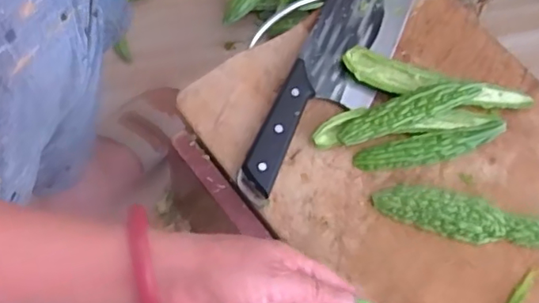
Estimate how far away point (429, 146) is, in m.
0.514
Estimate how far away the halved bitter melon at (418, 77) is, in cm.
53.6
